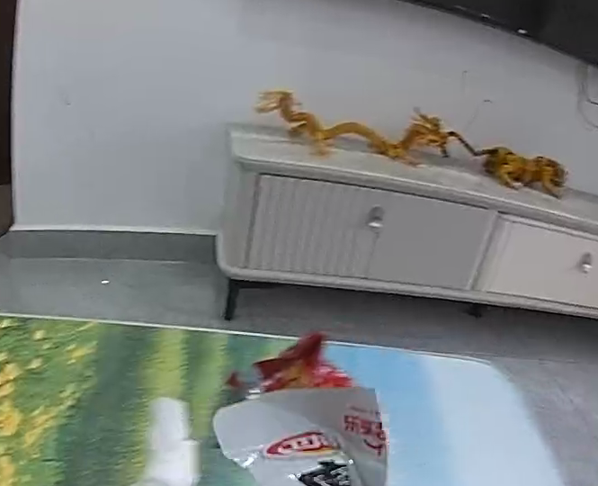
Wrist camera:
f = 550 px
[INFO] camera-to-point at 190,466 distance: 0.29 meters
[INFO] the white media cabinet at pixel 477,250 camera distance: 1.34 meters
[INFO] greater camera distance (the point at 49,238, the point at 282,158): the point at 49,238
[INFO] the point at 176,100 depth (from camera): 1.39 meters
